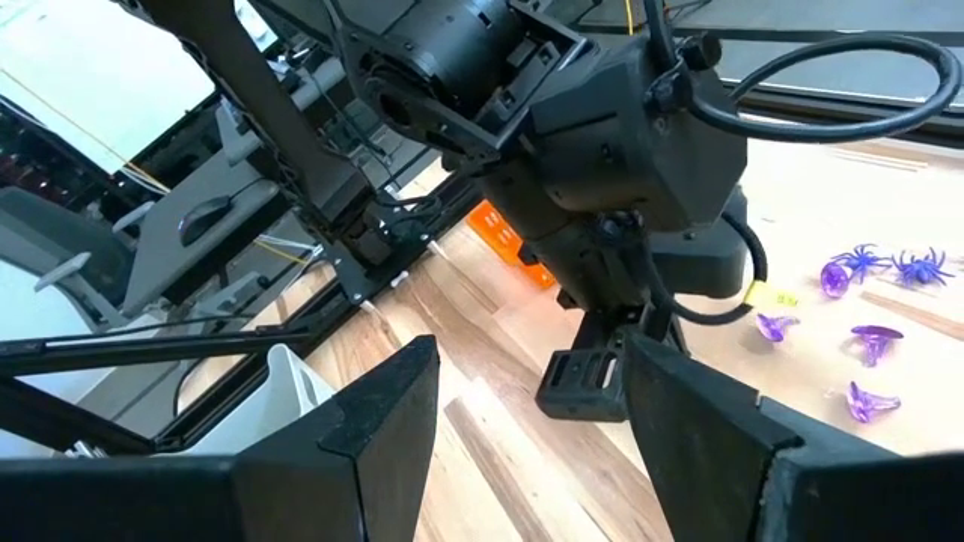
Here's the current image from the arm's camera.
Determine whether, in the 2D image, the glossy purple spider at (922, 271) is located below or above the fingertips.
above

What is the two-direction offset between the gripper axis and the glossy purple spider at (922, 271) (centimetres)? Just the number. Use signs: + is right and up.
[25.7, -5.0]

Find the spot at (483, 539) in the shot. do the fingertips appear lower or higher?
higher

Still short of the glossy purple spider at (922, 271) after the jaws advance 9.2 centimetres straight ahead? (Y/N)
Y

